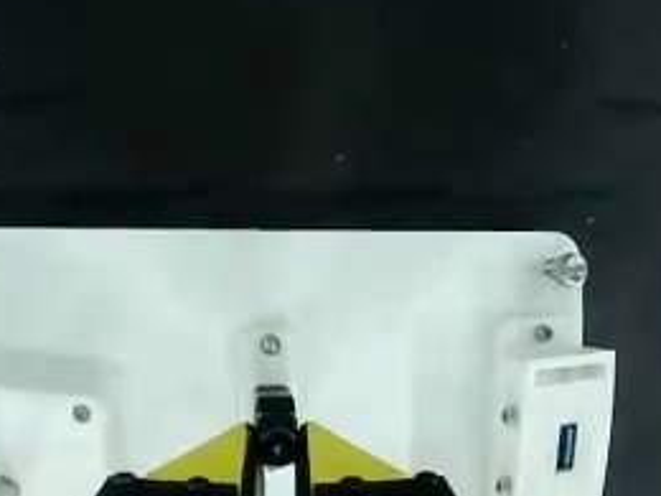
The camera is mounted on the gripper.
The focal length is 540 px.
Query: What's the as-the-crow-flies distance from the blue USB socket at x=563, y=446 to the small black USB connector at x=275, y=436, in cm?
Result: 7.5 centimetres
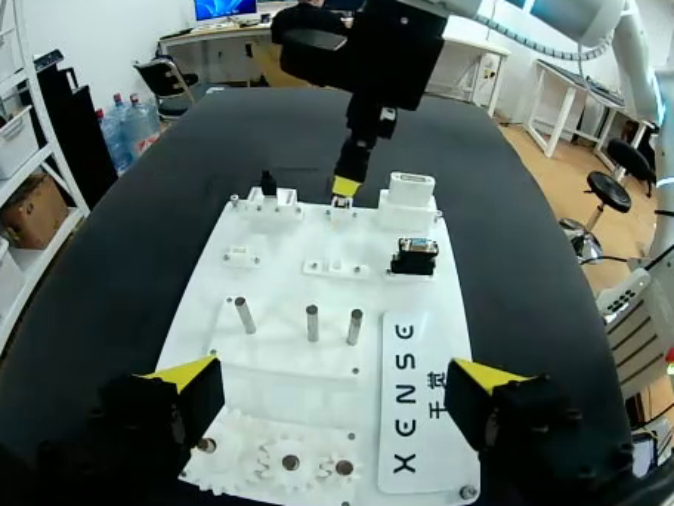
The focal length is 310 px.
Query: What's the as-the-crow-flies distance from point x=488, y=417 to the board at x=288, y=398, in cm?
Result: 16.3 centimetres
